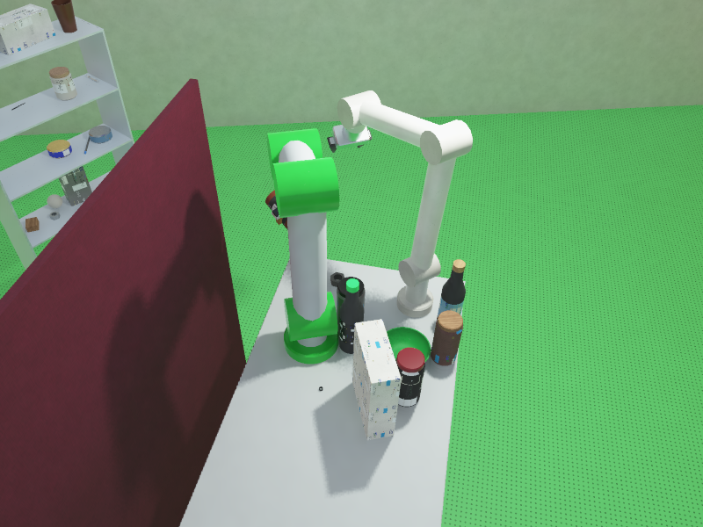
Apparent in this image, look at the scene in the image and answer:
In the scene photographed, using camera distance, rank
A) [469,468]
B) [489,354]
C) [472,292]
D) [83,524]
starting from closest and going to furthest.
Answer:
1. [83,524]
2. [469,468]
3. [489,354]
4. [472,292]

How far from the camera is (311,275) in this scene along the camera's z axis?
1325 mm

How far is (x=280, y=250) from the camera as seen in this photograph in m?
2.93

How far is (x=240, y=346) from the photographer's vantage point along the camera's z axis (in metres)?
2.17

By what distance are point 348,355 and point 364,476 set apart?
32.9 cm

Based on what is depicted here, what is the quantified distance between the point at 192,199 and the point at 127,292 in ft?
1.15

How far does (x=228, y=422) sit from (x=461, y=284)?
65.2 cm

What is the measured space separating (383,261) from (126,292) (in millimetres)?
1727

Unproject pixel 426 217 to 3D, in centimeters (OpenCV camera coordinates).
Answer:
(17.6, -10.8, 139.7)

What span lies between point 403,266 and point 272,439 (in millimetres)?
538

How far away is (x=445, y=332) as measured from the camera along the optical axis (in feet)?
4.68

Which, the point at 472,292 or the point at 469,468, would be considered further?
the point at 472,292

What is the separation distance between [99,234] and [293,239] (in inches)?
14.95

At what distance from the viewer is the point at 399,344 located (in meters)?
1.56

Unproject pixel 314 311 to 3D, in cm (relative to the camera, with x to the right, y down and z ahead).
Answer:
(-8.9, 11.3, 141.5)

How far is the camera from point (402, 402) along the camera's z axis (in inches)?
55.59

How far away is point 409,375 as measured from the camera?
1334mm

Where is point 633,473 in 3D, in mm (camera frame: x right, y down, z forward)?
(1004, 750, 2128)

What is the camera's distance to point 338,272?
172.2 cm

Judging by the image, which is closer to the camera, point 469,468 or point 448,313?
point 448,313

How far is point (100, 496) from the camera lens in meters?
1.32

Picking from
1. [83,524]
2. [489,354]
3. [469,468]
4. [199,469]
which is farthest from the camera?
[489,354]
